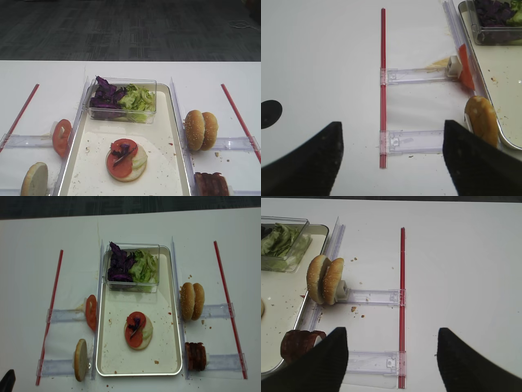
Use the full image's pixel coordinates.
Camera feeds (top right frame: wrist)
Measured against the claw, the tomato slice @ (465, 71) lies right.
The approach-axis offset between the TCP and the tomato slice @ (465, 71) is 23.4 cm.
